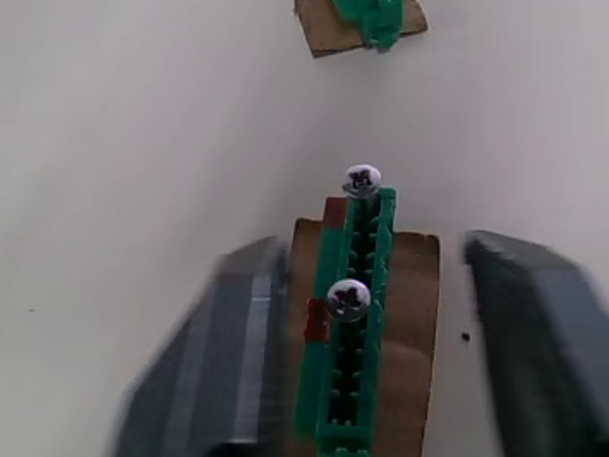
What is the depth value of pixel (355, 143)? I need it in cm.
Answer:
13.3 cm
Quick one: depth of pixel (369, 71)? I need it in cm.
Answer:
14.1 cm
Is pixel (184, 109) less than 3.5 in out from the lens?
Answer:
nope
